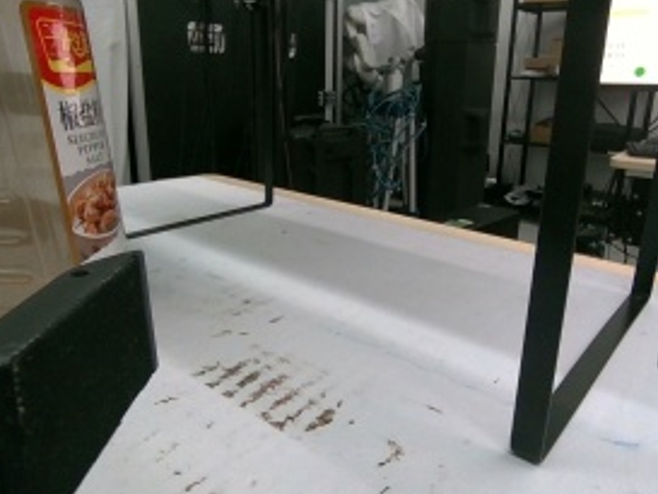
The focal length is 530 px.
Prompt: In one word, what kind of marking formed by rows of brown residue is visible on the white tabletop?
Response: Stains

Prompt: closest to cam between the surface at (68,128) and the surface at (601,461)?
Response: the surface at (601,461)

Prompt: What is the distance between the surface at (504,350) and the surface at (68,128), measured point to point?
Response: 24.5cm

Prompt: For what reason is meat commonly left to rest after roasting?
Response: Resting allows the juices to redistribute so that the meat remains moist when it is carved.

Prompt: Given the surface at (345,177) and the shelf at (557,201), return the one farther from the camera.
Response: the surface at (345,177)

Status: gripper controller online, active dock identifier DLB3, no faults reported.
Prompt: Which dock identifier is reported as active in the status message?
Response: The active dock identifier is DLB3.

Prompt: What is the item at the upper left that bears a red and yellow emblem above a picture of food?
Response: It is a container of pepper salt seasoning.

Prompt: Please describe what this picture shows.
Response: The picture shows a white tabletop with brown marks, a black metal frame standing on it and a seasoning container at the left, with a cluttered room containing dark equipment and shelving in the background.

